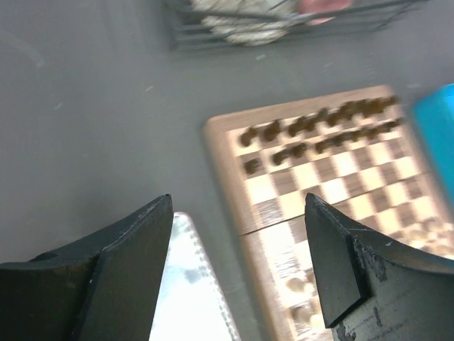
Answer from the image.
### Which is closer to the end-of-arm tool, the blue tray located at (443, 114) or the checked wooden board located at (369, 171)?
checked wooden board

